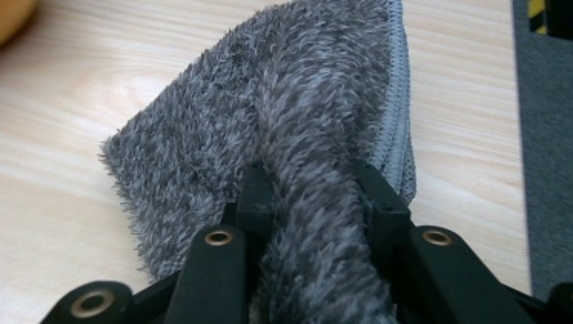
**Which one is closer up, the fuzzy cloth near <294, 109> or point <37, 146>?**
The fuzzy cloth near <294, 109>.

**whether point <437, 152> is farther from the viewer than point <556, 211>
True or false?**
False.

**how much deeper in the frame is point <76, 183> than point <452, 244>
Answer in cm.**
9.1 centimeters.

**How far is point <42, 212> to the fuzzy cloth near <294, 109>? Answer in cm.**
13.6 centimeters.

